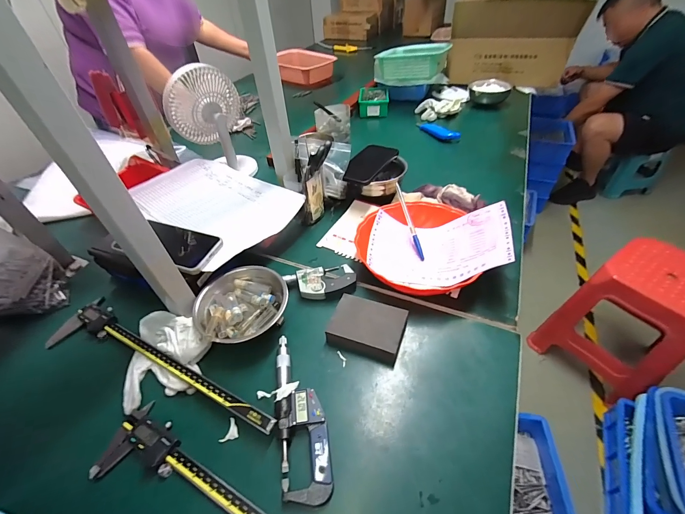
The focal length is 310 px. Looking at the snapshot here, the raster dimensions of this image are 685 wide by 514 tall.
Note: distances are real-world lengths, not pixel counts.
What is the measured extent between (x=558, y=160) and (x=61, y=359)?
2058 mm

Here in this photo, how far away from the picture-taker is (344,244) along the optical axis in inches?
22.71

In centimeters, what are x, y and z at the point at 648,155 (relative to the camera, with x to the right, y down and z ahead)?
(188.5, -62.3, 190.4)

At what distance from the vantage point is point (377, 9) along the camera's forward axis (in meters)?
2.217

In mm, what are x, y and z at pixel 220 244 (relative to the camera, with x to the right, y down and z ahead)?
(-186, -19, 472)

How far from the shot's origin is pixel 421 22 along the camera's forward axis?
208.0 cm

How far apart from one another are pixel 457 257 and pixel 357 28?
2.262m

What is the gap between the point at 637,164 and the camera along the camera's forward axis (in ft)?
6.413

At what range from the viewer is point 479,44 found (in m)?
1.160

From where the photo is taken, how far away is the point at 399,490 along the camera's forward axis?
31.2 cm

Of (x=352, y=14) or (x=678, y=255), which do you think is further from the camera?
(x=352, y=14)

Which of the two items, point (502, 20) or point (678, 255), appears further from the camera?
point (502, 20)

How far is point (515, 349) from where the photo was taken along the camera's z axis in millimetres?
406

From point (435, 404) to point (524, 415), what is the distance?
2.782ft

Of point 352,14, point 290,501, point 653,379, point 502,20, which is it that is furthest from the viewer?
point 352,14

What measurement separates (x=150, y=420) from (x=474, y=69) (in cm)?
147.2

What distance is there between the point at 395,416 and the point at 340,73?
2092 millimetres

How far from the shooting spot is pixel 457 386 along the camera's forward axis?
14.76 inches

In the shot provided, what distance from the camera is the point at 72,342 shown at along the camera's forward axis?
470 mm

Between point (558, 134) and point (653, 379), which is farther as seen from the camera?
point (558, 134)

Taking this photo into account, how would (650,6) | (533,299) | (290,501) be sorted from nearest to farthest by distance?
1. (290,501)
2. (533,299)
3. (650,6)

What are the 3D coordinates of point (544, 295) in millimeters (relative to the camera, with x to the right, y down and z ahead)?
(914, 176, 1401)

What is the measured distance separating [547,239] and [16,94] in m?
2.028
